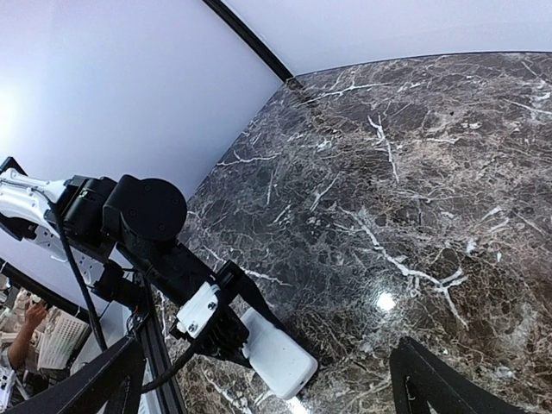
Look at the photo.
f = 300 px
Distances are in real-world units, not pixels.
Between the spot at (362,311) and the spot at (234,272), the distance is 13.7 centimeters.
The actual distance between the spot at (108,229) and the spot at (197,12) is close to 78.0 centimeters.
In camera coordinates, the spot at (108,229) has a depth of 25.6 centimeters.
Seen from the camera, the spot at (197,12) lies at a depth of 74.0 centimeters.
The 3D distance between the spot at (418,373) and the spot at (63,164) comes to 86.4 centimeters.
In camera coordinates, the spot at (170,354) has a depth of 45.4 centimeters.
